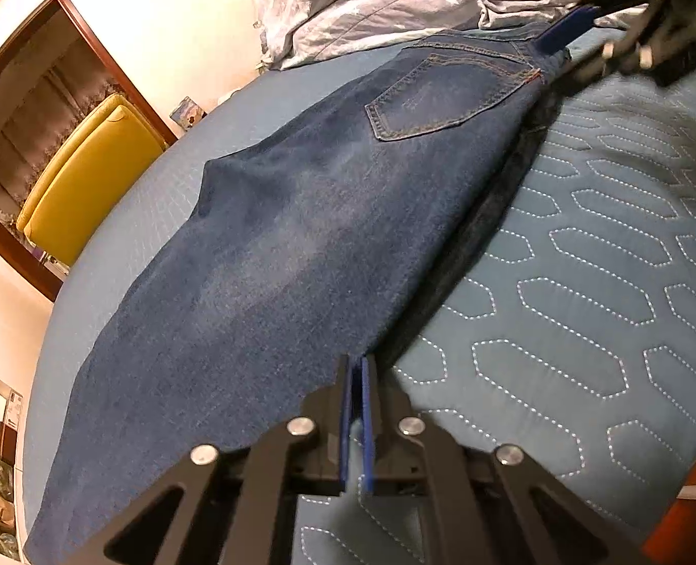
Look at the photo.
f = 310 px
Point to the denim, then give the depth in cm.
(455, 96), 21 centimetres
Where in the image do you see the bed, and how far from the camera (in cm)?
(591, 269), 10 centimetres
